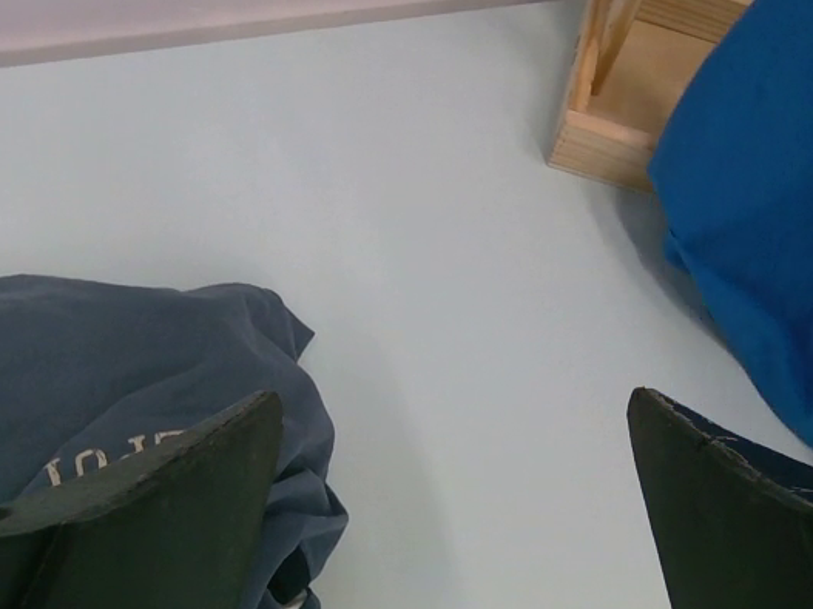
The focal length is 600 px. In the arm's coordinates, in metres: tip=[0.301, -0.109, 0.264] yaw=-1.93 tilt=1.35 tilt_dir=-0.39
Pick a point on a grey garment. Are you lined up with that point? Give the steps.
Grey garment: at (82, 372)
Where the gripper would land if lowered straight down: (401, 546)
Offset right in the image ≈ -0.178 m
Offset up in the image ≈ 0.075 m
Image right, in the arm's axes = (cos(yaw), sin(yaw)) = (cos(-1.93), sin(-1.93)) = (-0.352, -0.936)
Image up, in the arm's axes = (-sin(yaw), cos(yaw)) = (0.936, -0.352)
Move = offset right · image right + offset up · image up = -0.178 · (-0.352, -0.936) + 0.075 · (0.936, -0.352) = (0.133, 0.140) m
Target = tip + move = (0.301, -0.109) + (0.133, 0.140) = (0.434, 0.031) m
Length of the move = √(0.133² + 0.140²) = 0.193 m
Lined up (within 0.02 m)? 0.193 ≥ 0.02, so no
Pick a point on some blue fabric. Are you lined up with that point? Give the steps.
Blue fabric: at (799, 171)
Where the gripper would land if lowered straight down: (401, 546)
Offset right in the image ≈ 0.254 m
Offset up in the image ≈ 0.229 m
Image right, in the arm's axes = (cos(yaw), sin(yaw)) = (cos(-1.93), sin(-1.93)) = (-0.352, -0.936)
Image up, in the arm's axes = (-sin(yaw), cos(yaw)) = (0.936, -0.352)
Move = offset right · image right + offset up · image up = 0.254 · (-0.352, -0.936) + 0.229 · (0.936, -0.352) = (0.125, -0.318) m
Target = tip + move = (0.301, -0.109) + (0.125, -0.318) = (0.426, -0.427) m
Length of the move = √(0.125² + (-0.318)²) = 0.342 m
Lined up (within 0.02 m)? 0.342 ≥ 0.02, so no
